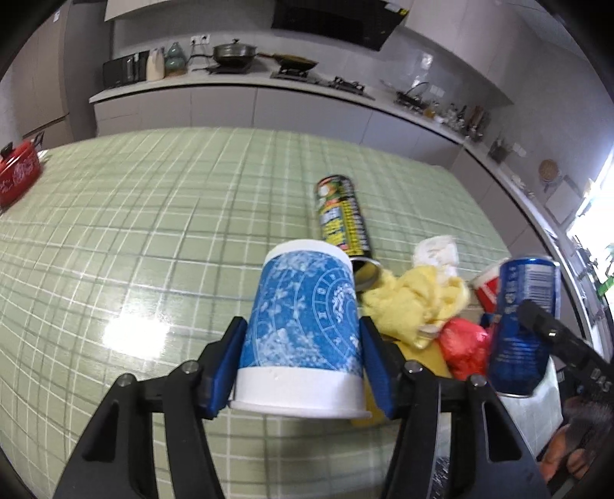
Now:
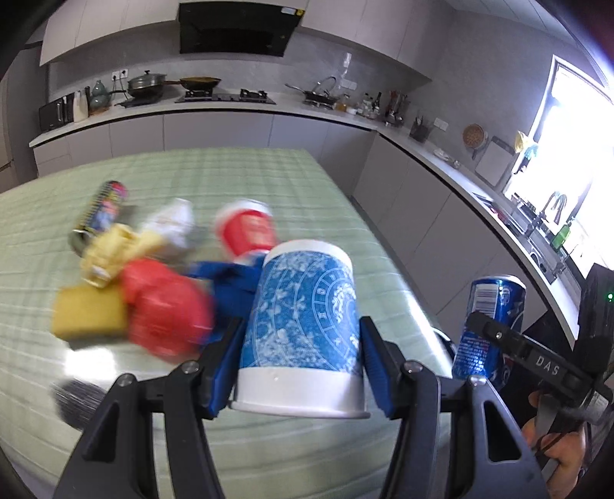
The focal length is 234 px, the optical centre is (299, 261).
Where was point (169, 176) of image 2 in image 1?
[363, 177]
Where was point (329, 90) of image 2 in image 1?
[420, 94]
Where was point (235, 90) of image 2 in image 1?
[328, 77]
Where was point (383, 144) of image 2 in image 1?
[467, 160]
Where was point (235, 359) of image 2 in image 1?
on the gripper
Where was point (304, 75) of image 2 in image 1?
[396, 73]
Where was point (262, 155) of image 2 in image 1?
[427, 172]
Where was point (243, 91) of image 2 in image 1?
[337, 79]
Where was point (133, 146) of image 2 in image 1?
[216, 116]
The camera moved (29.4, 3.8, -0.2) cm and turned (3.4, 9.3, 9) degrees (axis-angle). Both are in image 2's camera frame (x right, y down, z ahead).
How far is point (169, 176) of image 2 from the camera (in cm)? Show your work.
Same point in image 1: (363, 177)
Lens distortion: too large to triangulate
Estimated depth ~ 40.5 cm
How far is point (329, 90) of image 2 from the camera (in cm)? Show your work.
Same point in image 1: (420, 94)
Lens distortion: too large to triangulate
Estimated depth ~ 169.2 cm
